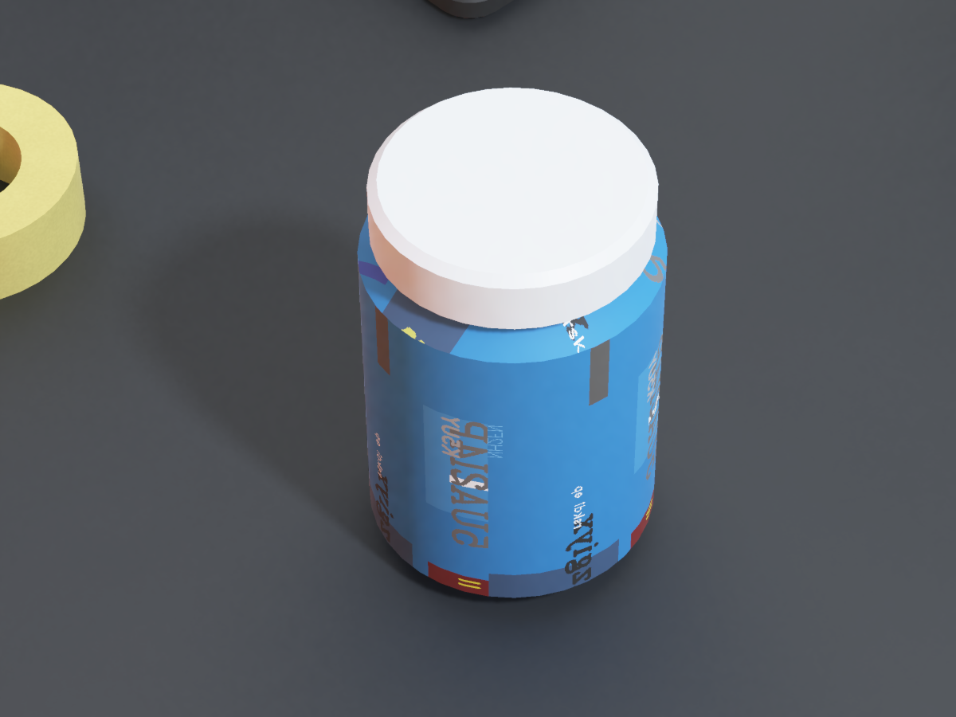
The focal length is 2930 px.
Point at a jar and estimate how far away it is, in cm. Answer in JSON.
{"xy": [511, 340], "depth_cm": 56.9}
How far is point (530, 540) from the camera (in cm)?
60.9
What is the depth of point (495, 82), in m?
0.745
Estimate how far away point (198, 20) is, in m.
0.762
